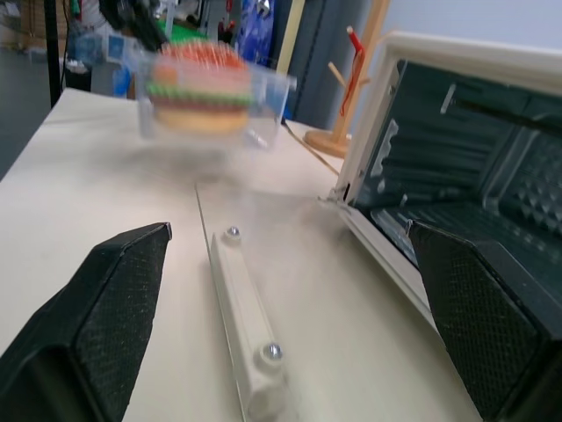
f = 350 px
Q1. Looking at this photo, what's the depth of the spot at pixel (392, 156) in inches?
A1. 13.0

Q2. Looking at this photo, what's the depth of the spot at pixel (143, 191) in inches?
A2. 13.8

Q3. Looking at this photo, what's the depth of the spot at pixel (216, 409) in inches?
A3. 6.9

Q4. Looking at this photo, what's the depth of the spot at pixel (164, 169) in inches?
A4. 16.0

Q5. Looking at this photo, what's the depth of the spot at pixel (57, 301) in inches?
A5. 2.4

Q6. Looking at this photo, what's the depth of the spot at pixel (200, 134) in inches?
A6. 13.2

